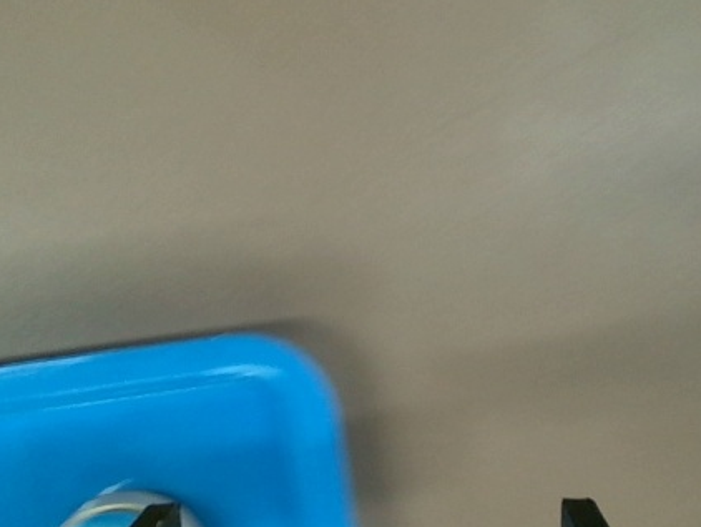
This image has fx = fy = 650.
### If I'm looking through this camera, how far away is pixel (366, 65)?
27.4 cm or so.

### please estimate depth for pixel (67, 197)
27.9 cm from the camera.

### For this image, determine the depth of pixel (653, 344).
Close to 27.9 cm.

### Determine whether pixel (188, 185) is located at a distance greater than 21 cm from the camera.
yes

